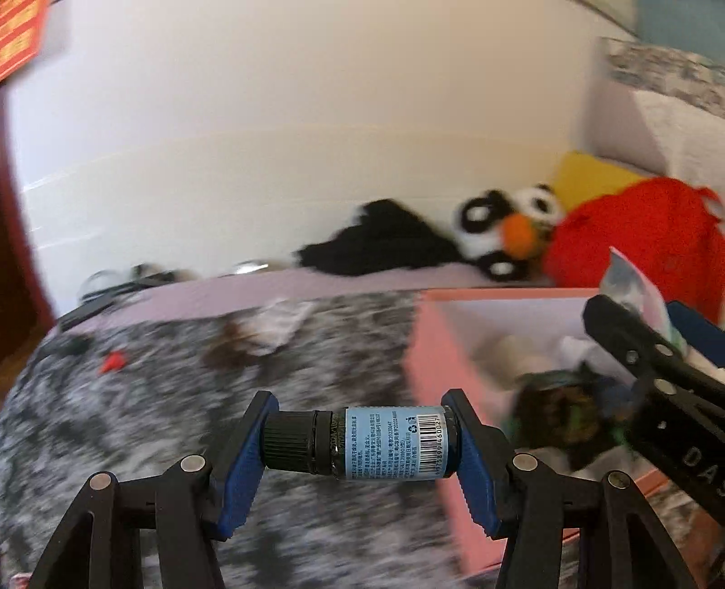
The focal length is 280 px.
Tell me the distance from the viewpoint to the spot at pixel (180, 347). Give it in centimetres.
43.3

Say the depth of the spot at pixel (417, 55). Give it in centimetres.
55.3

What distance is the spot at pixel (230, 140) from the camera at in centimetres?
58.4

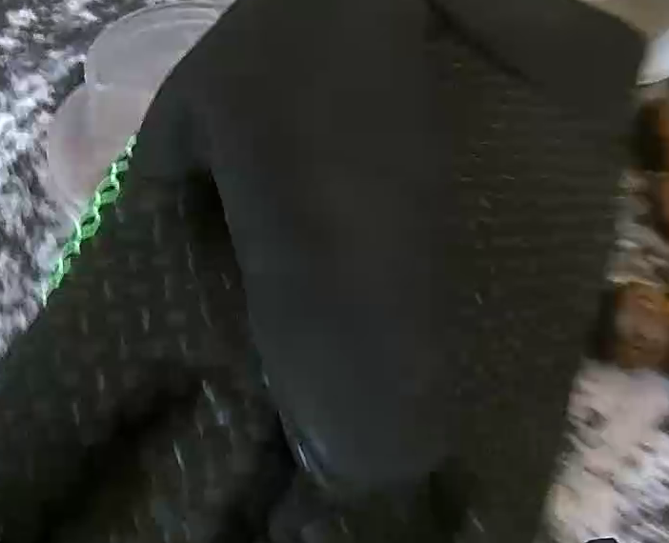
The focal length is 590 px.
Tell me the distance from the viewpoint to the spot at pixel (622, 317). Give it in centimetres.
13.3

Say the depth of the spot at pixel (81, 472). Give it in centimetres.
8.8

What distance is the spot at pixel (482, 488) from the camera at in centimetres?
10.1

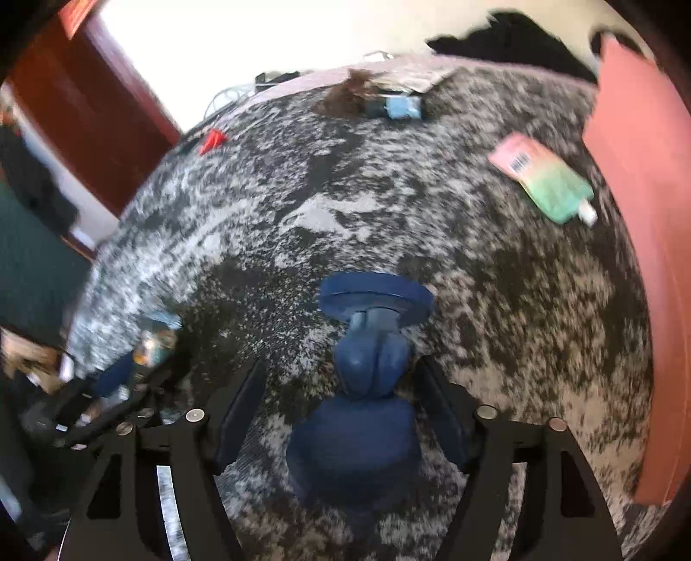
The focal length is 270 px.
Tell me the distance from the viewpoint to the spot at pixel (450, 321). Give it in centimetres.
12.3

Say the depth of the spot at pixel (477, 164). Give it in centimetres.
16.5

What distance is the spot at pixel (217, 132) from the camera at in centimetres?
31.5

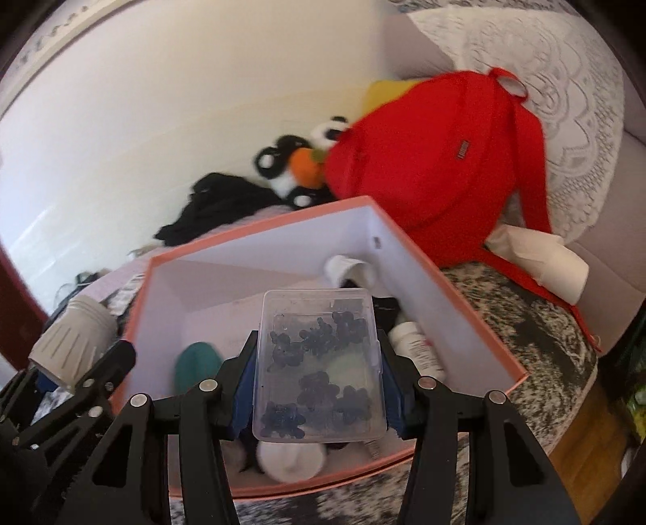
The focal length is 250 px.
Tell me the distance from the viewpoint to the spot at pixel (191, 373). Give it in centimetres.
26.0

Say the depth of the spot at pixel (352, 190). Give it in centimetres.
41.1

What distance is the spot at pixel (415, 129) from the camera at in centimetres?
35.9

